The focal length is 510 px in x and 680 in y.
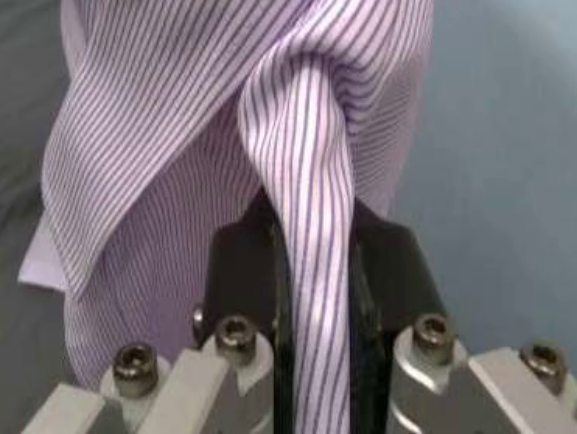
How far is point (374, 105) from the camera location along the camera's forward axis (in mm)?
131

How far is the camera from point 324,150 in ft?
0.387

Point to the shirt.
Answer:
(213, 53)

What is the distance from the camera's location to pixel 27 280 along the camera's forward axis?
52.9 cm

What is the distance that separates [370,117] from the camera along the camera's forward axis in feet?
0.436

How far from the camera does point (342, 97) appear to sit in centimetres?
12.7

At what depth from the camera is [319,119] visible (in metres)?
0.119
